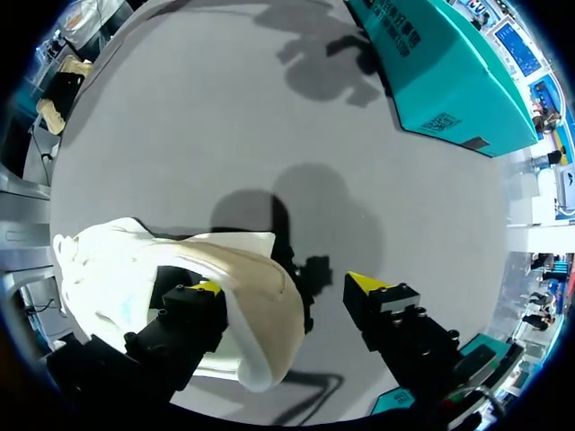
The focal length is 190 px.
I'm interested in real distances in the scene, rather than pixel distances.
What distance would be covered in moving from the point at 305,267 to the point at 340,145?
124 millimetres

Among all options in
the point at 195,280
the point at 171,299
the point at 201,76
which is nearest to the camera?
the point at 171,299

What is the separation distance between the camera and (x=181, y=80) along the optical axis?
172mm

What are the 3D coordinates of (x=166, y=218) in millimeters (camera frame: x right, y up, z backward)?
(-124, -11, -160)

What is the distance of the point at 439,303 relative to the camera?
18.1 cm

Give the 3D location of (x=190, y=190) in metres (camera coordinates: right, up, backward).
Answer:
(-0.098, 0.016, -0.165)

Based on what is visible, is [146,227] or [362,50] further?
[362,50]

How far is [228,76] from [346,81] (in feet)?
0.466

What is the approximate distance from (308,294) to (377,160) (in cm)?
15.4

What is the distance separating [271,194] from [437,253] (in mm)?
215

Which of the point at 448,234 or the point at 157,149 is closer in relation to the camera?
the point at 157,149

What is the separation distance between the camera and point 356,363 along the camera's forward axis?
164 mm

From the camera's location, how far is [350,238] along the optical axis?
0.577 ft

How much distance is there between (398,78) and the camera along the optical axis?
0.172m

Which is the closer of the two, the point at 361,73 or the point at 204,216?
the point at 204,216

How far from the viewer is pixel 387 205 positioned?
0.182 meters

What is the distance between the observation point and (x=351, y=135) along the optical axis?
18.5 centimetres

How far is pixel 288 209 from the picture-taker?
0.566 ft

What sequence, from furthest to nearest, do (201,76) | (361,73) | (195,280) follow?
(361,73) > (201,76) > (195,280)

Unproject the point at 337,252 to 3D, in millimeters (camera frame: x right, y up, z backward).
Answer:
(43, -43, -174)

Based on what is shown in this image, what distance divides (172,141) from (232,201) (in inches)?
3.83

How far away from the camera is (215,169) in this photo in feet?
0.554

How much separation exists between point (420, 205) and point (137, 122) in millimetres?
360
